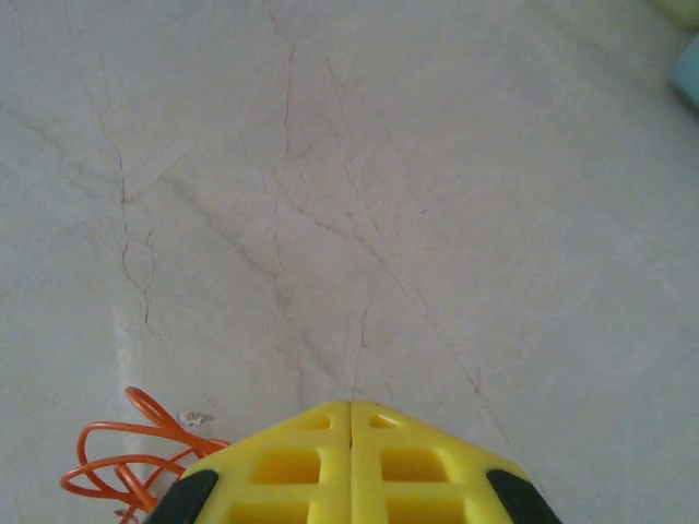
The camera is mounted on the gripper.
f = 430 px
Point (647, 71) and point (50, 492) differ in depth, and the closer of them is point (50, 492).
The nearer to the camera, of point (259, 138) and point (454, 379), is point (454, 379).
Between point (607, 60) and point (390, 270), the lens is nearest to point (390, 270).
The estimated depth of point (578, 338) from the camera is 5.6 inches.
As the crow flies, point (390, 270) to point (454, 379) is 1.7 inches.
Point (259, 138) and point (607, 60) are 6.2 inches apart.
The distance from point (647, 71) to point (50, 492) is 10.8 inches.
